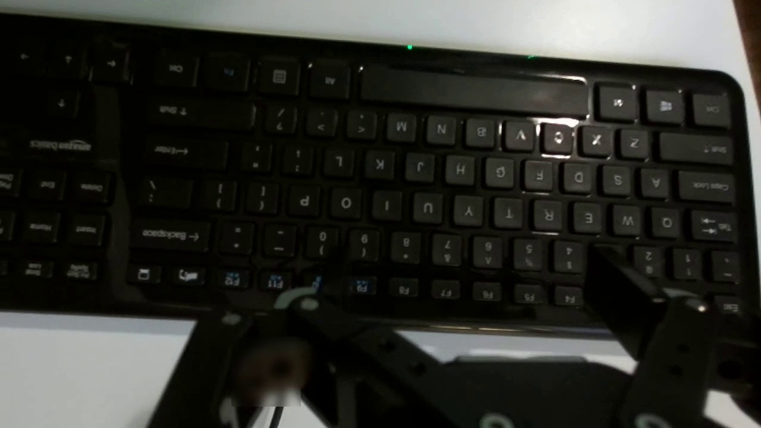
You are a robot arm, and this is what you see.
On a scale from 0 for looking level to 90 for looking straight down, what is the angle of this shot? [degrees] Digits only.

85

